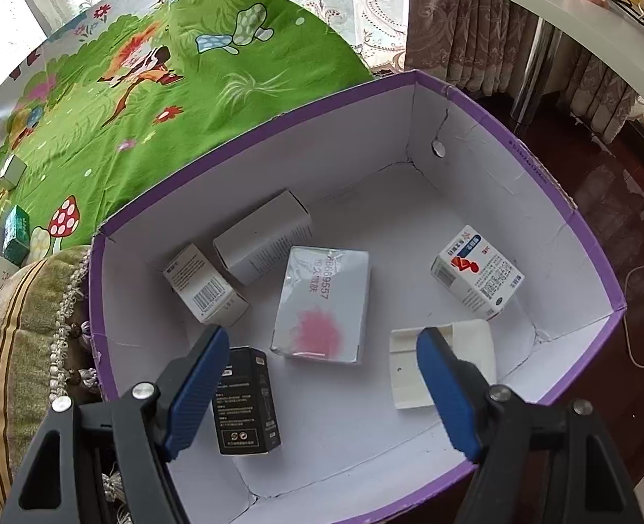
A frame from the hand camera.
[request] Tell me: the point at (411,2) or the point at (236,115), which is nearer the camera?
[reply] point at (236,115)
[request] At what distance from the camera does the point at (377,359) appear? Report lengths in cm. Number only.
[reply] 24.4
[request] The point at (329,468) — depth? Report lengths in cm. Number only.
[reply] 21.4
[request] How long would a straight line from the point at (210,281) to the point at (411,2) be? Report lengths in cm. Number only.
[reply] 86.7
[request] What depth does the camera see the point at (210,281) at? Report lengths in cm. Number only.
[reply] 24.8
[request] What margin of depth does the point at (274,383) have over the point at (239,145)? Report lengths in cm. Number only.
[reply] 3.6
